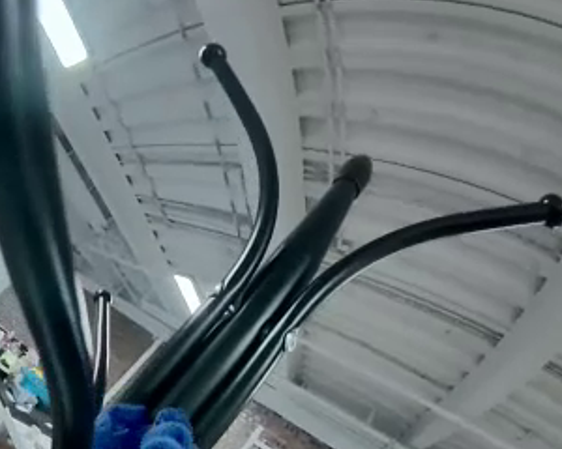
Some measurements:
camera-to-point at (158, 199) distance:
9 ft
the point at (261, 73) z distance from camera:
4 ft
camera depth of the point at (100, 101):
7 ft
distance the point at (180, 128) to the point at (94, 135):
4 ft
